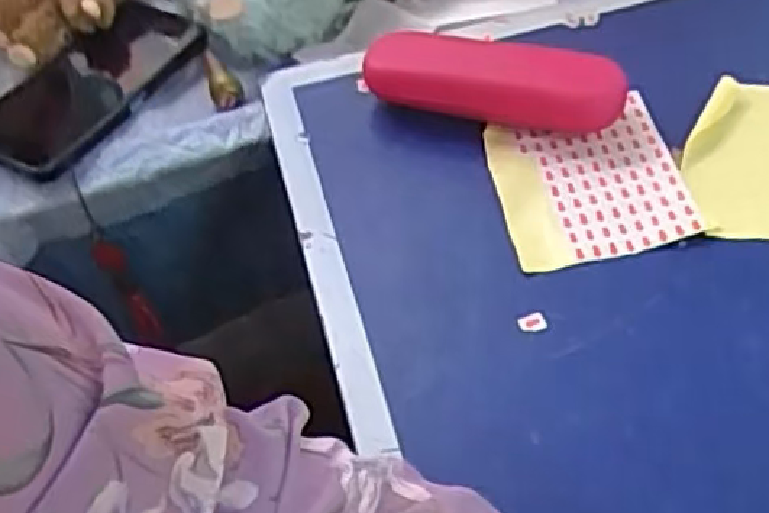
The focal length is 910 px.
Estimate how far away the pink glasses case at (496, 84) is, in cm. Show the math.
Edge pixels: (361, 63), (627, 101)
Actual size ≈ 15.7 cm
Apparent size = sqrt((627 - 361)^2 + (101 - 63)^2) = 269 px
Distance from the camera = focal length * actual size / apparent size = 910 * 15.7 / 269 = 53.1 cm
